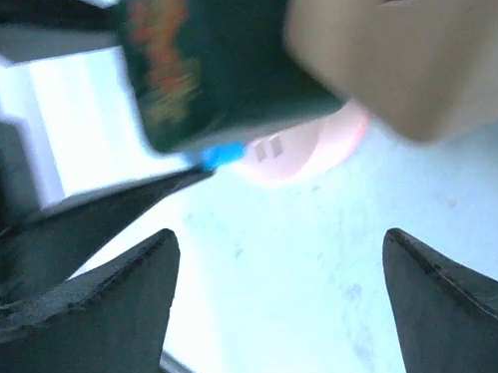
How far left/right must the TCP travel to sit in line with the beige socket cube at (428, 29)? 0.030m right
